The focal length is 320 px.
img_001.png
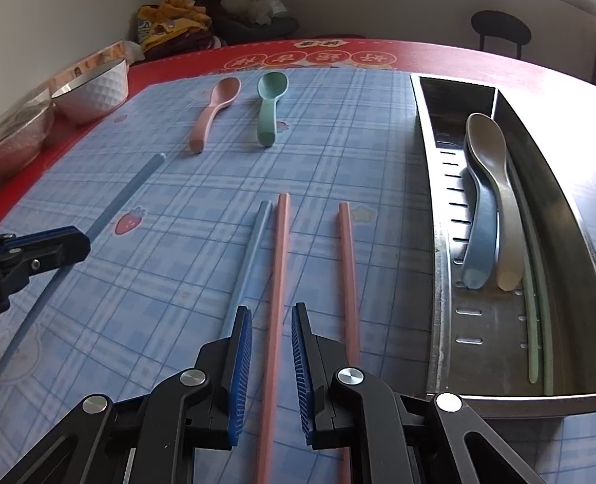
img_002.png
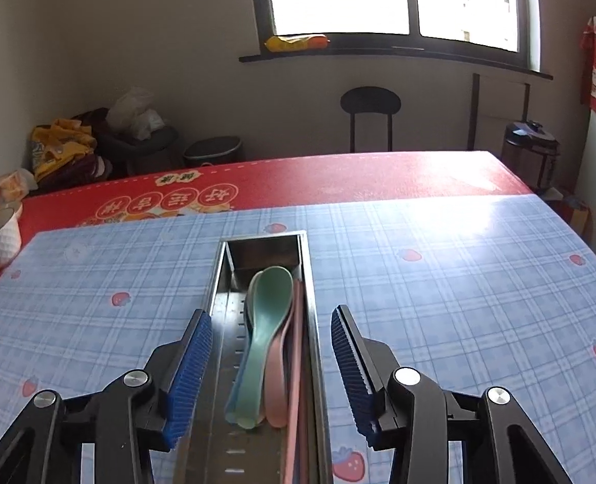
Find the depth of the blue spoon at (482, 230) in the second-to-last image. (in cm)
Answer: ~15.4 centimeters
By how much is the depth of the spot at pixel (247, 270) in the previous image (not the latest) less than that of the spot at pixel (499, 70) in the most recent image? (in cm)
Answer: 94.3 centimeters
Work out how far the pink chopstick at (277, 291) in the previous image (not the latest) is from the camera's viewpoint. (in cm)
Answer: ~16.0 centimeters
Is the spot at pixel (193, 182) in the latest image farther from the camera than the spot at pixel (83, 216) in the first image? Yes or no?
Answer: yes
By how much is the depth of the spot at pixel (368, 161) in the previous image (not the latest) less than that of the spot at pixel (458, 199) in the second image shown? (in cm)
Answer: 23.3 centimeters
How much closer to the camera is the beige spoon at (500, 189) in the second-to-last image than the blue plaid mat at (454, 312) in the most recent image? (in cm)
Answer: 12.3 centimeters
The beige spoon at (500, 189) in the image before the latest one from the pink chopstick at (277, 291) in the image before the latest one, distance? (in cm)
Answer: ~14.9 centimeters
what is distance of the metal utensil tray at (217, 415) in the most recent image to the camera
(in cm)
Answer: ~22.0 centimeters
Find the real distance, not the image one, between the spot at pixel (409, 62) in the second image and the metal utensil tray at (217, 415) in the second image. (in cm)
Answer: ~139.3 centimeters
